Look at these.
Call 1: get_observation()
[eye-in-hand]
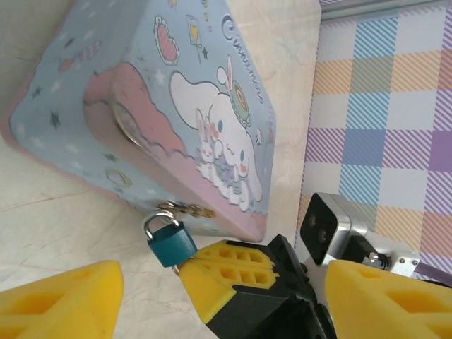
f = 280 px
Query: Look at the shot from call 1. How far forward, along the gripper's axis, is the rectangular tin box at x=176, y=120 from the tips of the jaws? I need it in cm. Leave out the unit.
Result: 5.8
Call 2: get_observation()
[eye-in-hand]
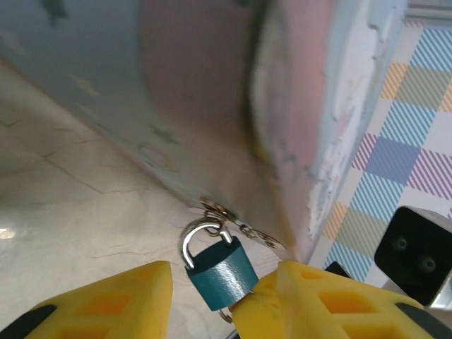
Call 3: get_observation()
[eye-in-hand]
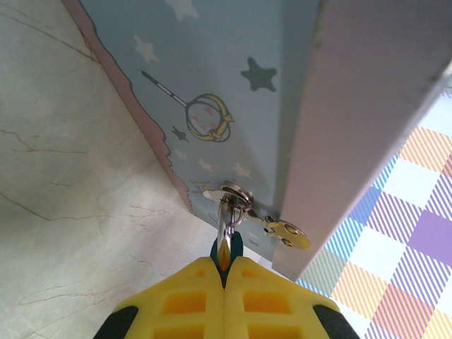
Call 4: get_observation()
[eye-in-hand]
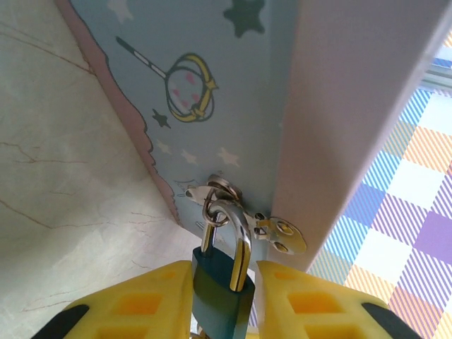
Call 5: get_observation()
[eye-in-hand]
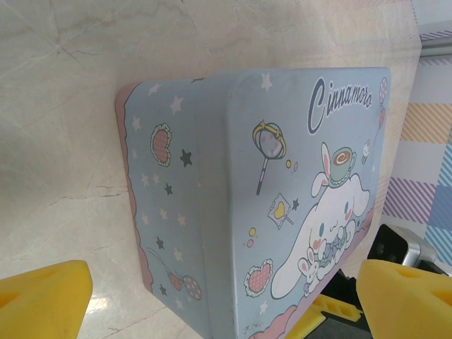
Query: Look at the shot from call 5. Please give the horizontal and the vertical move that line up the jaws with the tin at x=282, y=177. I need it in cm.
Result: right: 2.3, up: 2.2
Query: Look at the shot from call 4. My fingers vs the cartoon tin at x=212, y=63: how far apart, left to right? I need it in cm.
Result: left: 0.3
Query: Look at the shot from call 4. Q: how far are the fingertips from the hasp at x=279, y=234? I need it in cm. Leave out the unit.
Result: 2.3
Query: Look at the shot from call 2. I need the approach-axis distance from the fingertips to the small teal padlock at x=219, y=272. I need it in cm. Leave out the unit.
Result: 1.2
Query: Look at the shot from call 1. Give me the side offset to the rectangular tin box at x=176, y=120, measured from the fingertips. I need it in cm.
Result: left: 2.2
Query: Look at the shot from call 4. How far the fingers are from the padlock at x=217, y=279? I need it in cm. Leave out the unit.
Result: 0.3
